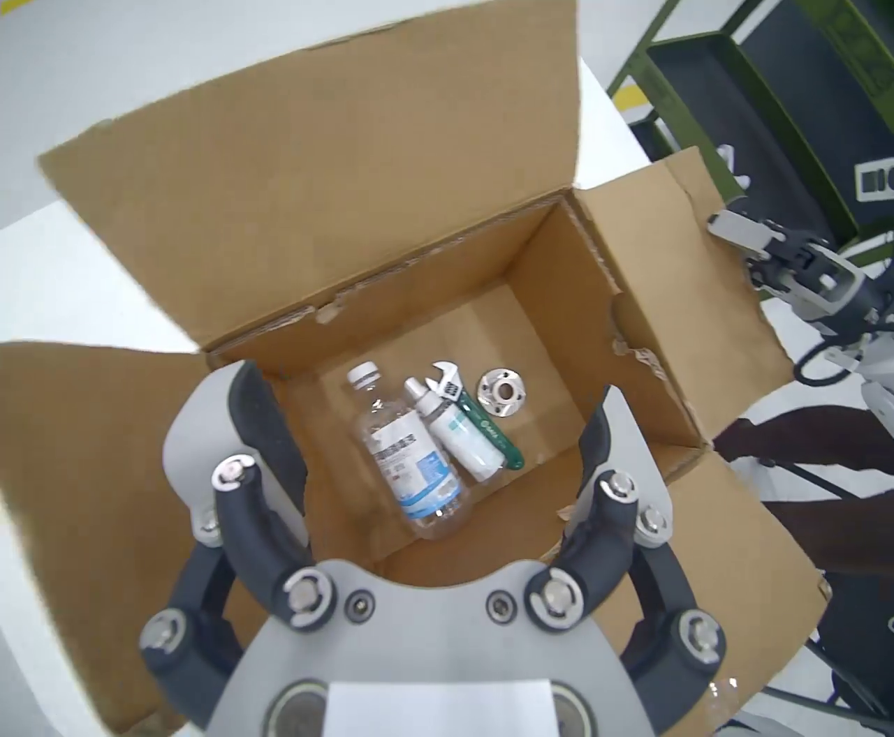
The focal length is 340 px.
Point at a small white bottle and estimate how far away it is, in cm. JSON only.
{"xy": [454, 428], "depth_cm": 34.4}
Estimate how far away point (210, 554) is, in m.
0.074
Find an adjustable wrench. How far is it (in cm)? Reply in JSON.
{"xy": [489, 434], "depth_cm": 37.8}
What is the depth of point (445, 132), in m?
0.204
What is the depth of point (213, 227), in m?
0.178
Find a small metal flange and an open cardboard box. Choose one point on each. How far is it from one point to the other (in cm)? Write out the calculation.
Small metal flange: pixel (501, 393), depth ~ 38.9 cm
Open cardboard box: pixel (581, 292), depth ~ 30.7 cm
Difference in the image plane ~ 11.4 cm
Depth difference = 38.9 - 30.7 = 8.2 cm
Distance = sqrt(difference in the image plane**2 + depth difference**2) = sqrt(11.4**2 + 8.2**2) = 14.0 cm
